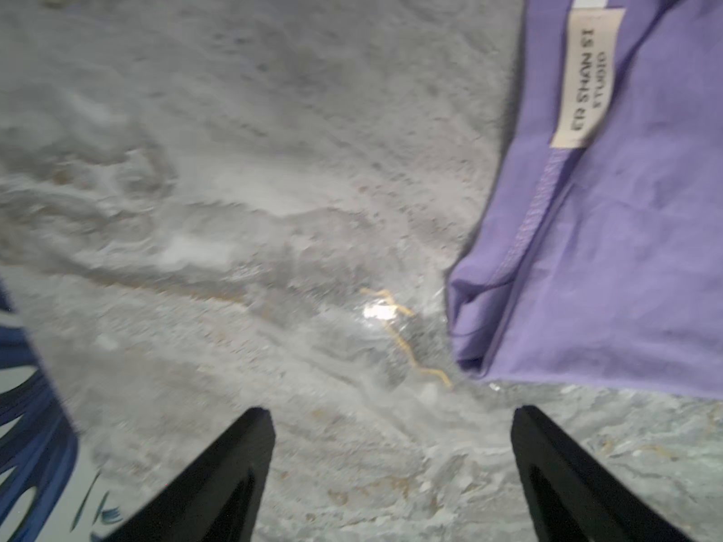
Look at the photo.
**Should the end effector go left or right so it's aligned with the cream label located at column 584, row 75? Format: JSON**
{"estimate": "right"}

**How far should the fingers shift up or down, in the wrist frame, to be in line with the cream label located at column 584, row 75, in inches? Format: JSON Positive means up.**
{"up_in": 3.6}

**Forward gap along the gripper's axis between gripper tips and the cream label located at column 584, row 75, in inches? Format: JSON**
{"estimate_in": 2.3}

